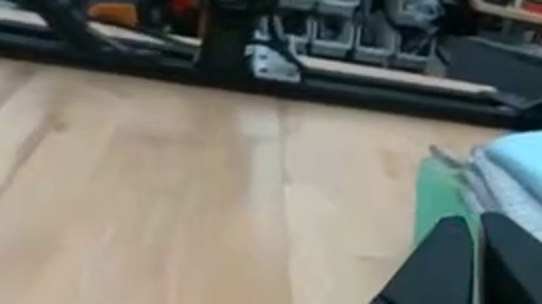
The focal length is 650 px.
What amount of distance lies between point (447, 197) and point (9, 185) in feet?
0.97

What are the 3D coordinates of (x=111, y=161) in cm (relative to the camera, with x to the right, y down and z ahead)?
(-11.8, 0.6, 53.1)

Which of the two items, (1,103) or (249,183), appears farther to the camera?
(1,103)

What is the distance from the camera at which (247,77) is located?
2.364 feet

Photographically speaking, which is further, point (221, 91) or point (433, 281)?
point (221, 91)

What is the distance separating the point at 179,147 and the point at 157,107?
92mm

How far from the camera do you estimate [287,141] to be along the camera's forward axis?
617 millimetres

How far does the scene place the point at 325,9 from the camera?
2.32m

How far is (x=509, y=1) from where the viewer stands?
92.34 inches

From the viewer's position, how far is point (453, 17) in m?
2.41

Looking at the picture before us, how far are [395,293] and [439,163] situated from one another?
38.6 centimetres

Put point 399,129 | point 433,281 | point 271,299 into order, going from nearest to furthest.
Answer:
1. point 433,281
2. point 271,299
3. point 399,129

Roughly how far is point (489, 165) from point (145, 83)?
1.308 feet

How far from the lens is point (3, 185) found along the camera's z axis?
480 mm

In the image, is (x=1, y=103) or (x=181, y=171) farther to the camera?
(x=1, y=103)

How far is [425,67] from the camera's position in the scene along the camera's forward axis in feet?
7.83

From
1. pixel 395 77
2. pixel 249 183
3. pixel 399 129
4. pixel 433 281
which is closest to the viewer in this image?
pixel 433 281

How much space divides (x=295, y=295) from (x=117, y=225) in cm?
12.8

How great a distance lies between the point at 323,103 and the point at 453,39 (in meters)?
1.78

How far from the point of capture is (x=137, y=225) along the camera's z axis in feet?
1.48

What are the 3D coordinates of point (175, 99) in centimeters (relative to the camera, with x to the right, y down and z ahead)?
(-9.1, -5.3, 67.3)

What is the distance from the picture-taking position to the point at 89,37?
0.71m

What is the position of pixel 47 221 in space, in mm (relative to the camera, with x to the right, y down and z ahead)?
(-136, 43, 445)
